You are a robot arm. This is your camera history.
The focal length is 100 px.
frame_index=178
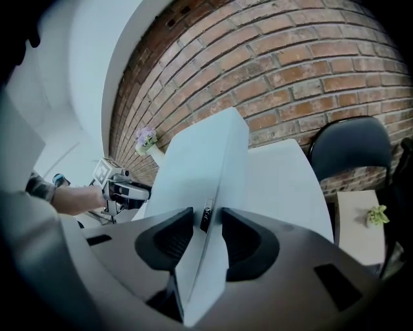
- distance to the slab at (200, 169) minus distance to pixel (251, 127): -21.5 cm
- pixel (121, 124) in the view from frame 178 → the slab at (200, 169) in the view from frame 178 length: 100.6 cm
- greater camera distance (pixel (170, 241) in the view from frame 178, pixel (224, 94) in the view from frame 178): pixel (224, 94) in the view from frame 178
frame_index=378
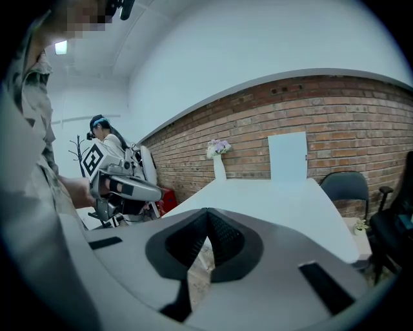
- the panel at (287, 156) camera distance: 52.5 cm
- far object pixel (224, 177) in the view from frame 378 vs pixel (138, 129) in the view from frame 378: pixel (138, 129) in the view from frame 378
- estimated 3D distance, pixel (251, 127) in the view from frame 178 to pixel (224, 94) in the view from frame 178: 16.3 cm
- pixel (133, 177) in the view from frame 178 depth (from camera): 156.3 cm
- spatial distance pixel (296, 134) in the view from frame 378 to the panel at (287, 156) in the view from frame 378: 14.5 cm
